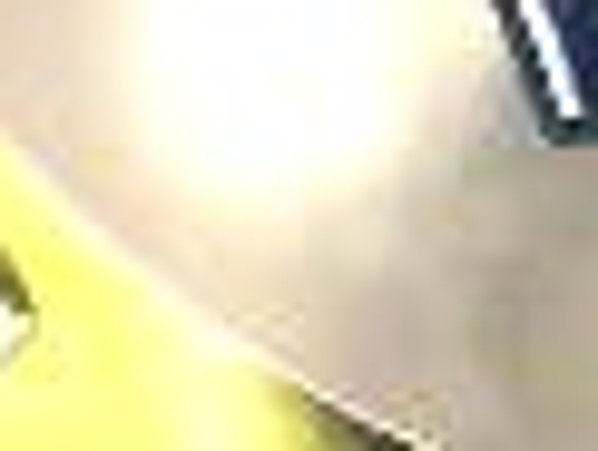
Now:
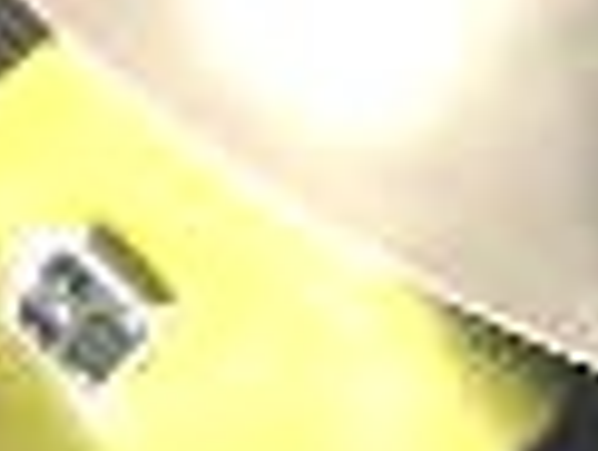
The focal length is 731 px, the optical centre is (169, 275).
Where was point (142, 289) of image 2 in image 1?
[5, 295]
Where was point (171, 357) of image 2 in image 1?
[24, 363]
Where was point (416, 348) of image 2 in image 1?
[248, 380]
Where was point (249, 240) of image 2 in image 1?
[108, 264]
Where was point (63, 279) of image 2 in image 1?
out of view
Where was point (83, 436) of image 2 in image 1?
out of view
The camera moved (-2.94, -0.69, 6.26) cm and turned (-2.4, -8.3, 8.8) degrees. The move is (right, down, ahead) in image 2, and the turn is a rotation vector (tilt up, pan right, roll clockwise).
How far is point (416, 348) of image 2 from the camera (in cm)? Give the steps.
Match in image 1: (248, 380)
Lens distortion: too large to triangulate
Depth by eye ≈ 56.2 cm
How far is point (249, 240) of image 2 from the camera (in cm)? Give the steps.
Match in image 1: (108, 264)
Lens distortion: small
Corrected for the turn = (108, 264) rotated by (2.4, 8.3, -8.8) degrees = (210, 235)
Parallax in x = 210 − 249 = -39 px
Pixels from centre = 210 − 169 = 41 px
Depth = (focal length × move right − pixels from centre × move ahead) / parallax = (731 × (-2.94) − 41 × 6.26) / (-39) = (-2149.14 − 256.66) / (-39) = -2405.8 / (-39) = 61.7 cm
